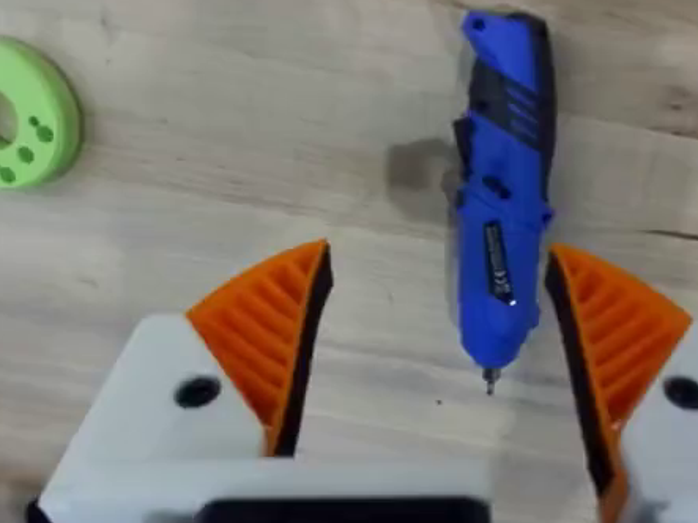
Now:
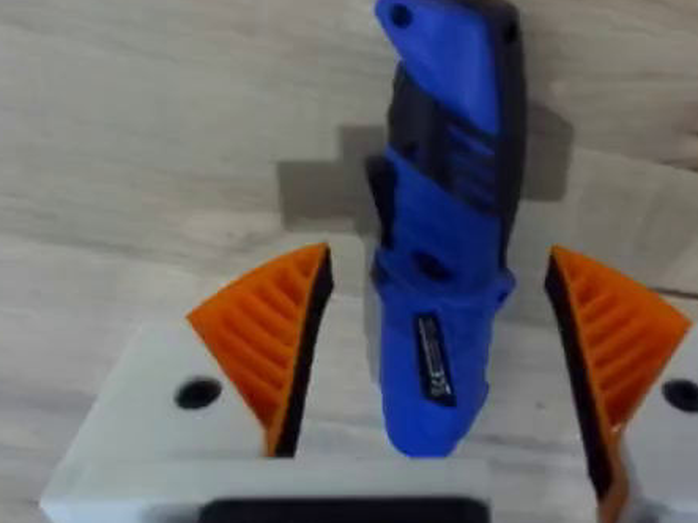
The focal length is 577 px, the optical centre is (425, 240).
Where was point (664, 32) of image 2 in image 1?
[641, 39]
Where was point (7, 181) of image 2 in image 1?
[218, 157]
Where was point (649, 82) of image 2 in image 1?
[637, 72]
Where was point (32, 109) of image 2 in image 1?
[245, 106]
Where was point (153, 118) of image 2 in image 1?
[319, 110]
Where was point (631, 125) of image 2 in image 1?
[628, 102]
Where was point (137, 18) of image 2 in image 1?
[319, 45]
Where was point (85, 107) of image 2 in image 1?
[278, 104]
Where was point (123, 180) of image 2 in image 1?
[293, 154]
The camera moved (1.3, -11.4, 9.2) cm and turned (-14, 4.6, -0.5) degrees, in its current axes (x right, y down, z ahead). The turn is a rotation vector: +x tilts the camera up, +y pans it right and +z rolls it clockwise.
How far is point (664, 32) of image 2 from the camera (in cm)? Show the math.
Match in image 1: (641, 39)
Lens distortion: small
Without the rotation = (641, 39) rotated by (14, -4.6, 0.5) degrees = (615, -127)
Parallax in y = -127 − 32 = -159 px
Pixels from centre = -127 − 240 = -367 px
Depth = (focal length × move down − pixels from centre × move ahead) / parallax = (577 × (-11.4) − (-367) × 9.2) / (-159) = (-6577.8 − (-3376.4)) / (-159) = -3201.4 / (-159) = 20.1 cm
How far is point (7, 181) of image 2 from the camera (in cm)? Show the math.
Match in image 1: (218, 157)
Lens distortion: small
Without the rotation = (218, 157) rotated by (14, -4.6, 0.5) degrees = (148, -3)
Parallax in y = -3 − 181 = -184 px
Pixels from centre = -3 − 240 = -243 px
Depth = (focal length × move down − pixels from centre × move ahead) / parallax = (577 × (-11.4) − (-243) × 9.2) / (-184) = (-6577.8 − (-2235.6)) / (-184) = -4342.2 / (-184) = 23.6 cm
